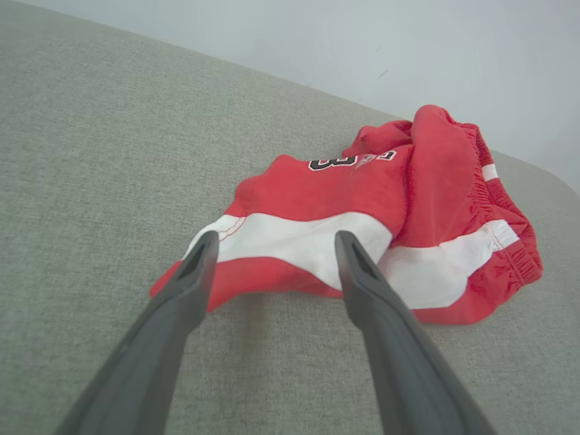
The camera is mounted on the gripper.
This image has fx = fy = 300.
From the viewpoint of this photo, pixel 286,67 is 48.5cm away.
Looking through the camera, pixel 14,239 is about 12.1cm away.
The range from the camera to pixel 390,407 is 6.4cm.
The 3D distance between pixel 390,407 and pixel 561,376 comes to 23.8cm.
Of pixel 561,376 and pixel 559,19, the one sitting further away is pixel 559,19.
Of pixel 539,175 and pixel 80,265, the camera is farther from pixel 539,175.
